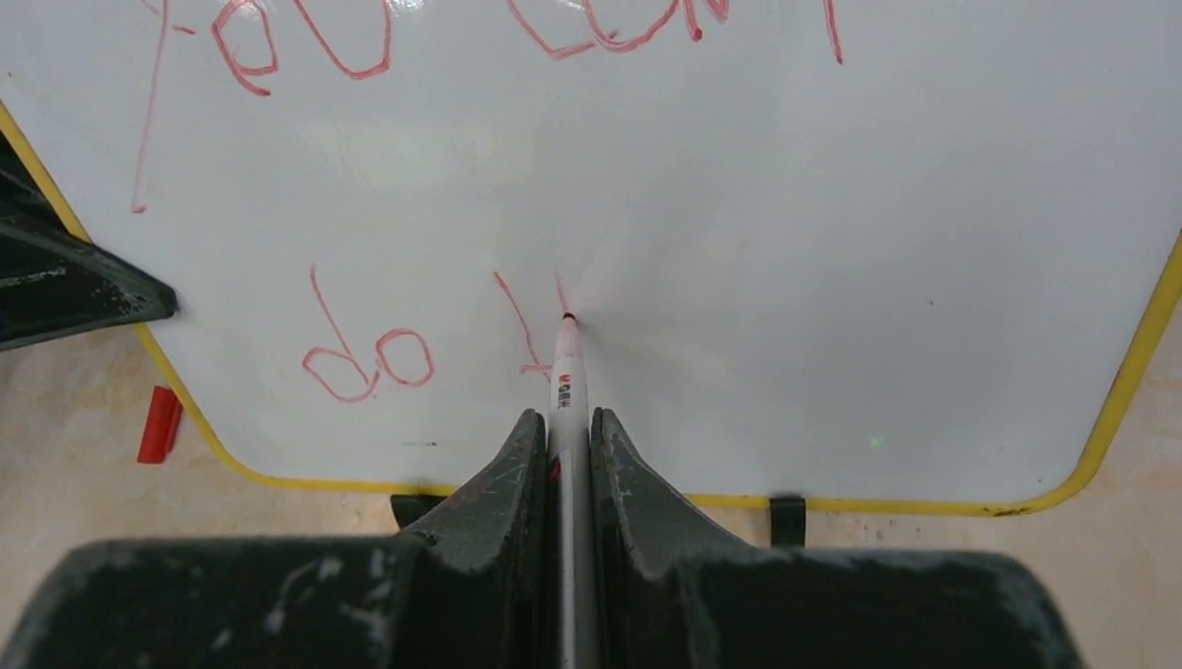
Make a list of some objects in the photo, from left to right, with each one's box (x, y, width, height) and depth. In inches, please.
whiteboard: [0, 0, 1182, 505]; 7.0 in
red marker cap: [137, 386, 46, 78]; 12.8 in

